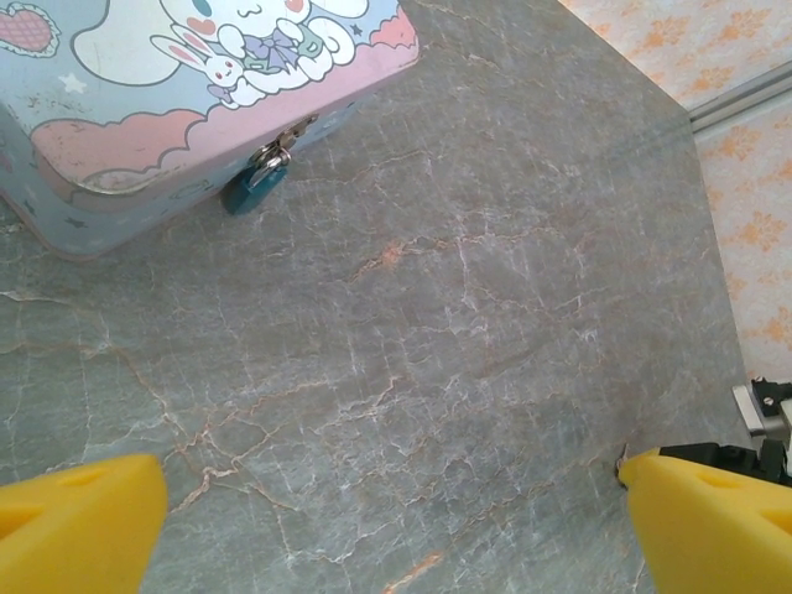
If I pad the canvas so the pale blue cartoon tin at 185,99 ends up centred, which side needs no padding, right or left?

Right

Does the pale blue cartoon tin at 185,99 come before or after the image centre in a left-to-right scan?

Before

